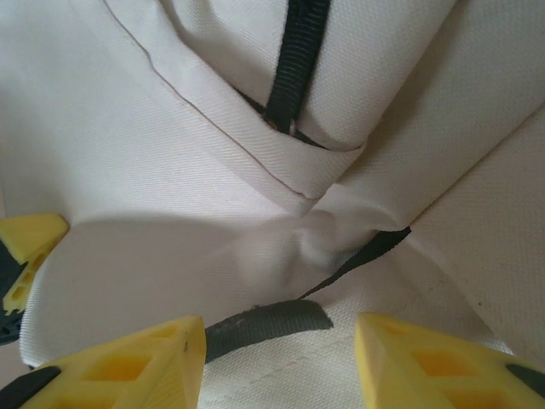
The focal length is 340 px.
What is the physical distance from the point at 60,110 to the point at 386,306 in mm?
218

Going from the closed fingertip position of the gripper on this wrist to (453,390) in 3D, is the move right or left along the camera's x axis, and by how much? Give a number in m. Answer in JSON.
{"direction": "right", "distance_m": 0.029}

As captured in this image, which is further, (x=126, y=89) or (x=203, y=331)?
(x=126, y=89)

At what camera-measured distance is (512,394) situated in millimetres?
55

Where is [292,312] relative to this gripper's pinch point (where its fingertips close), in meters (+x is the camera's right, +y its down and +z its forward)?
(0.004, -0.003, 0.007)

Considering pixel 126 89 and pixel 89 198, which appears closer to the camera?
pixel 126 89

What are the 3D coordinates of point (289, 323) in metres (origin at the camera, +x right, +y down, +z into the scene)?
(0.005, 0.034, 0.098)

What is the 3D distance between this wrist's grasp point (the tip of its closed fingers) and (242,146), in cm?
5.5

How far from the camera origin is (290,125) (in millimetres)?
88

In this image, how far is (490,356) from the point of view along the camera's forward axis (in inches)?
2.58

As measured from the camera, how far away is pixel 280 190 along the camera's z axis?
0.104m

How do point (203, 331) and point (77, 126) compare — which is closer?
point (203, 331)

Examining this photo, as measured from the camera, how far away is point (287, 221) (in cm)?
12.7

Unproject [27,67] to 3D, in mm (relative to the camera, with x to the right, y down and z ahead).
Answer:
(-159, -91, 217)

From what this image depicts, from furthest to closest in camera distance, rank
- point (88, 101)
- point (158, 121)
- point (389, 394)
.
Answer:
1. point (88, 101)
2. point (158, 121)
3. point (389, 394)

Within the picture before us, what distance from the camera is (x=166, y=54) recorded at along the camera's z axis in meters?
0.111

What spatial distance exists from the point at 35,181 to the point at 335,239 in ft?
0.778

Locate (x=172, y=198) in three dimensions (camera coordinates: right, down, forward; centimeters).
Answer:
(-4.8, -0.5, 16.2)

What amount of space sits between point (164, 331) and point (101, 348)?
1.4 cm

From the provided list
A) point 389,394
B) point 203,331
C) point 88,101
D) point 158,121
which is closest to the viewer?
point 389,394

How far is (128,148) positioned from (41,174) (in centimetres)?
11.2

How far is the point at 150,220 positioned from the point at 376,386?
137 mm

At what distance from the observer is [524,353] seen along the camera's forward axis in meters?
0.081

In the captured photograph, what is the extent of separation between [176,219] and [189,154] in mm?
34

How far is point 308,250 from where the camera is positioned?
12.0 centimetres

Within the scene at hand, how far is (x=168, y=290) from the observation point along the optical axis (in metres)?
0.144

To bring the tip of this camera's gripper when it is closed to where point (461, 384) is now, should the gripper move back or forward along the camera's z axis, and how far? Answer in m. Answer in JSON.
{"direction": "back", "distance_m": 0.035}
